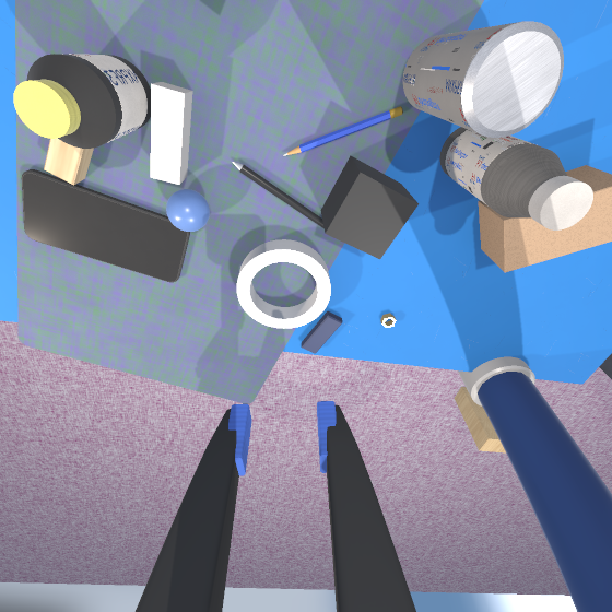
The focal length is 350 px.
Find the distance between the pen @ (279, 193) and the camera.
That's 0.340 metres.

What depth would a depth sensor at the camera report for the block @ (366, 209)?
About 0.298 metres.

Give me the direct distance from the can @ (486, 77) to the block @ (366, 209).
0.130 metres or so.

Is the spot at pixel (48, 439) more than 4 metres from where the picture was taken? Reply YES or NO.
NO

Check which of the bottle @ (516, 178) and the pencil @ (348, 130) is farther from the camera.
That's the pencil.

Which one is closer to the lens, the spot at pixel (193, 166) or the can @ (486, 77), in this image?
The can @ (486, 77) is closer to the camera.

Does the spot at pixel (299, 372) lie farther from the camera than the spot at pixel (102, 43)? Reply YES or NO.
YES

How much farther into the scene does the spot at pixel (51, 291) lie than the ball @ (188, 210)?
The spot at pixel (51, 291) sits 0.090 metres further back.

